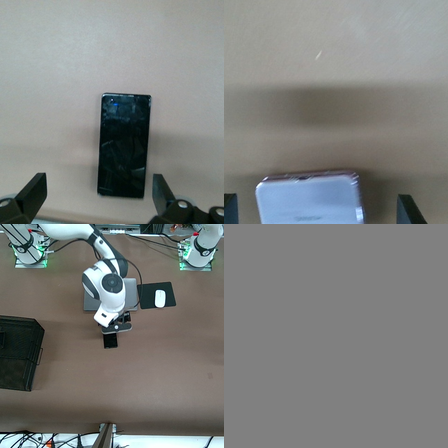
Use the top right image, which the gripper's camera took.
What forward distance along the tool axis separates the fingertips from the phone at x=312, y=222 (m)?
0.009 m

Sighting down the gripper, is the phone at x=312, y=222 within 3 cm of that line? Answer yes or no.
yes

